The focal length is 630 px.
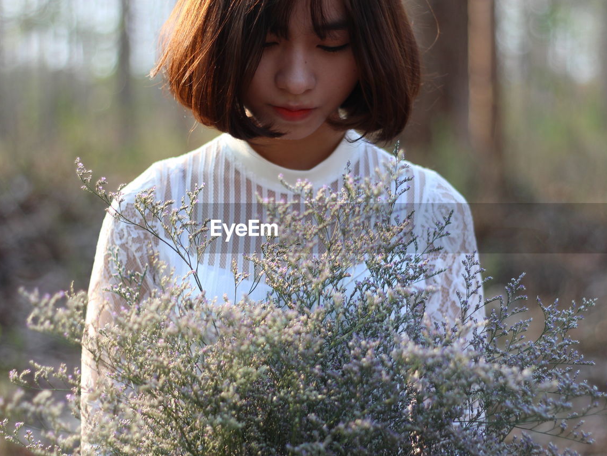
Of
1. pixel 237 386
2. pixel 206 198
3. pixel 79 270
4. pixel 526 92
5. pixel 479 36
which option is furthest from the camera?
pixel 526 92

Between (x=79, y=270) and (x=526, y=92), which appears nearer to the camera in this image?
(x=79, y=270)

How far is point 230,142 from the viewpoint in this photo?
6.16 feet

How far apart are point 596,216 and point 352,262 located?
5.33 meters

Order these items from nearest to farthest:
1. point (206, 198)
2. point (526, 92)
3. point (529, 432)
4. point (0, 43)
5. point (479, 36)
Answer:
point (206, 198) → point (529, 432) → point (479, 36) → point (0, 43) → point (526, 92)

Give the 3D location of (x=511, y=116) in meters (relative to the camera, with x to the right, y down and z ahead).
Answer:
(3.99, -2.14, 12.14)

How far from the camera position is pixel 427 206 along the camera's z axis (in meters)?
1.83

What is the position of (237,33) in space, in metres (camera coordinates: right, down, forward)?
(-0.15, -0.45, 1.44)

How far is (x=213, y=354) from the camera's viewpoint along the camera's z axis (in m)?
0.88

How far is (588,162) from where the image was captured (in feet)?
22.3

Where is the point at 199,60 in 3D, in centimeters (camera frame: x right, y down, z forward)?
(-26, -41, 156)

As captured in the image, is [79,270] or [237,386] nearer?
[237,386]

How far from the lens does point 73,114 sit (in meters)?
7.92

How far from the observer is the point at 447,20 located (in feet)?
17.2

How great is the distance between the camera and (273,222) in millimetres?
959

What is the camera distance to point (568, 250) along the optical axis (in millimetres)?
5470

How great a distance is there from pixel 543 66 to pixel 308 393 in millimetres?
20987

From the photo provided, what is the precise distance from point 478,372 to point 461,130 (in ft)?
16.3

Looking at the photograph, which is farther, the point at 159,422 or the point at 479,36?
the point at 479,36

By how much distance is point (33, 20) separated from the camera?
1327 cm

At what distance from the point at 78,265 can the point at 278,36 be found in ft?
13.9

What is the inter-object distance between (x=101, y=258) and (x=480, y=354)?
3.56ft

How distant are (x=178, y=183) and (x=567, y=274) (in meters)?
4.19
